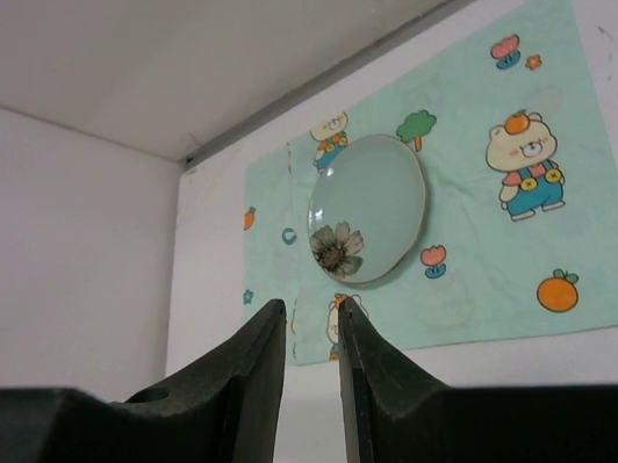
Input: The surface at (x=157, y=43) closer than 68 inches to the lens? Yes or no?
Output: Yes.
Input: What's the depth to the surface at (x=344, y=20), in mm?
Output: About 649 millimeters from the camera.
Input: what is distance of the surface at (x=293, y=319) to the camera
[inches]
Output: Its depth is about 26.5 inches.
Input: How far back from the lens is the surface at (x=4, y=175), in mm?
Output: It's 823 millimeters away.
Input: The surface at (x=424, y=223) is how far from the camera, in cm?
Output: It's about 54.2 centimeters away.
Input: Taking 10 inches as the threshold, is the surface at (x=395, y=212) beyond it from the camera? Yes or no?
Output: Yes.
